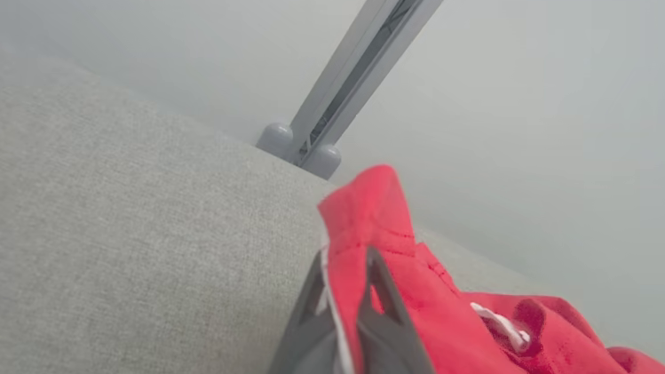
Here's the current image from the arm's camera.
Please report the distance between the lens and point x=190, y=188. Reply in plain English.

The photo places point x=190, y=188 at a depth of 0.240 m.

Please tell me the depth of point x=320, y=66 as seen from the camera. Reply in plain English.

Point x=320, y=66 has a depth from the camera of 0.532 m.

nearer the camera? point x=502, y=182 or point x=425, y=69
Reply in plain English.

Looking at point x=502, y=182 and point x=425, y=69, what sits nearer the lens is point x=425, y=69.

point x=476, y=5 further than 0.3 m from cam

yes

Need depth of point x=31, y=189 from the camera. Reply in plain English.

Seen from the camera, point x=31, y=189 lies at a depth of 0.188 m.

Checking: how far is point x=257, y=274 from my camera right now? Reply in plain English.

The estimated depth of point x=257, y=274 from the camera is 0.218 m.

